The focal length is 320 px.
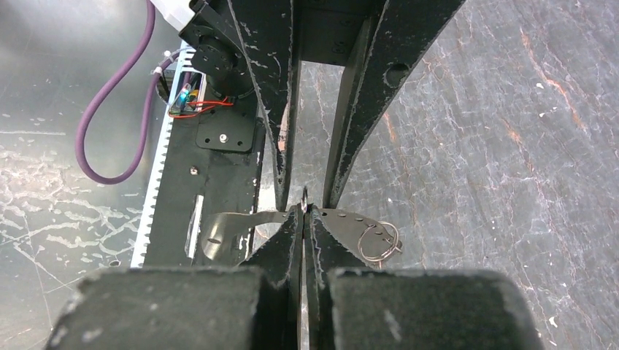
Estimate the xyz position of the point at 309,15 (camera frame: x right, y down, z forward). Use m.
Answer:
(0.000, -0.062, 0.122)

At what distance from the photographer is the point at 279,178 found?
0.468ft

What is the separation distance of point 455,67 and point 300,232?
0.438 m

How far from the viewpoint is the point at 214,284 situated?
1.28 inches

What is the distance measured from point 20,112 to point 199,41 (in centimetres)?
27.7

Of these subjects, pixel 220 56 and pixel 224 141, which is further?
pixel 224 141

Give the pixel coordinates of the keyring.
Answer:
(304, 195)

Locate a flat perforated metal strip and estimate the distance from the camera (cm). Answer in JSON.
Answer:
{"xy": [343, 219], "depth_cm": 16.5}

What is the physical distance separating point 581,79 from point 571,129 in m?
0.086

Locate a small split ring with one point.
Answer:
(380, 241)

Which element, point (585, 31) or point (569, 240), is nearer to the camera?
point (569, 240)

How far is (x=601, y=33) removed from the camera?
48.1cm

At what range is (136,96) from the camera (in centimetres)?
40.7

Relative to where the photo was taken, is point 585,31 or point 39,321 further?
point 585,31

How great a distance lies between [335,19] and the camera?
0.121 metres

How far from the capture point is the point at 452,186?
1.303 feet

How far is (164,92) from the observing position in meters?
0.412

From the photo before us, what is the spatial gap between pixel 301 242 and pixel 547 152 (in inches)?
17.92

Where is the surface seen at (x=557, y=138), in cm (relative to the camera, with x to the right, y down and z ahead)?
(33.9, -5.1, 42.5)

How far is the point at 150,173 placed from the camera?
37.8 cm
